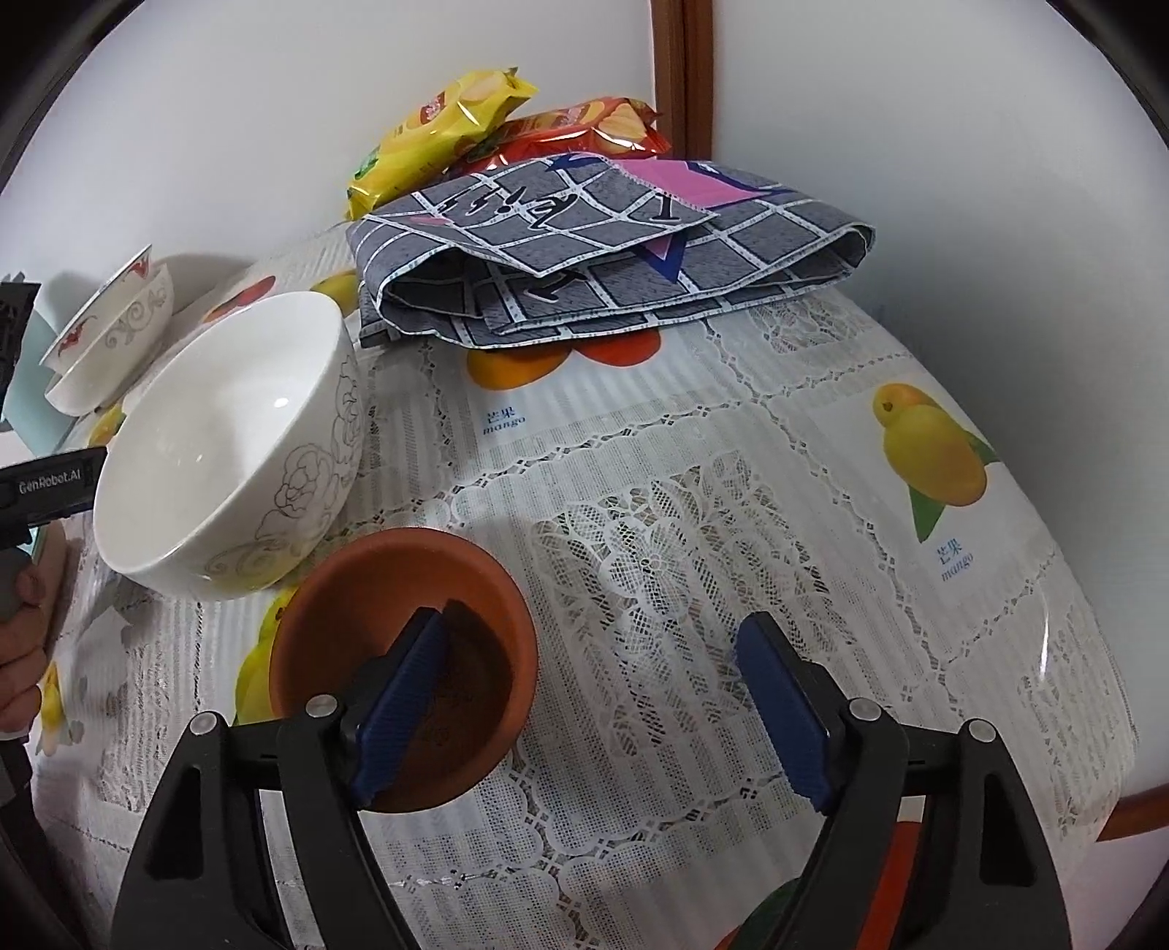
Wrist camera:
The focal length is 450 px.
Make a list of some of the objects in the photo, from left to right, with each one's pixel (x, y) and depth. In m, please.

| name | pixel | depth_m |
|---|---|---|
| brown clay bowl | [348, 612] | 0.107 |
| folded gray checkered cloth | [575, 245] | 0.180 |
| red snack bag | [614, 127] | 0.254 |

